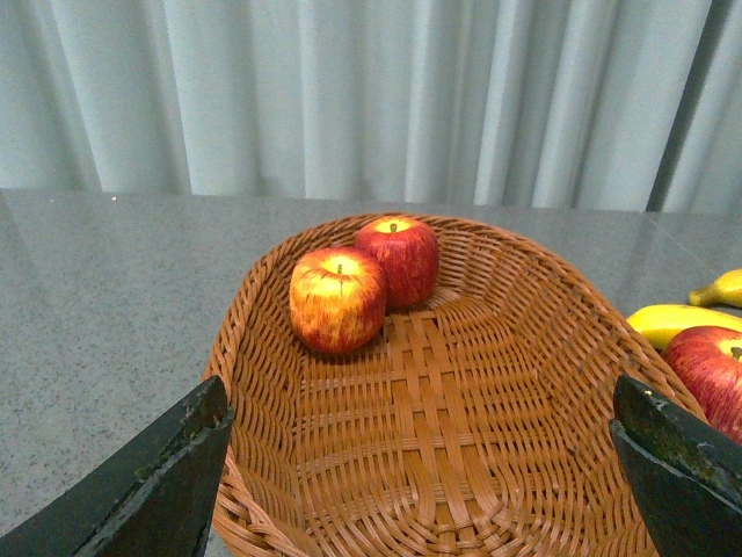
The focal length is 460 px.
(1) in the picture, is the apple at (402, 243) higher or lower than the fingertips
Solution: Higher.
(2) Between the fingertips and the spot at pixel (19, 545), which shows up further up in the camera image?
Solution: The fingertips.
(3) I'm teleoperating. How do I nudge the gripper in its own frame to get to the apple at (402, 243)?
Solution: 1.5 centimetres right, 7.6 centimetres down, 23.7 centimetres forward.
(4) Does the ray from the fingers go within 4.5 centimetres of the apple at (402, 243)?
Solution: Nope.
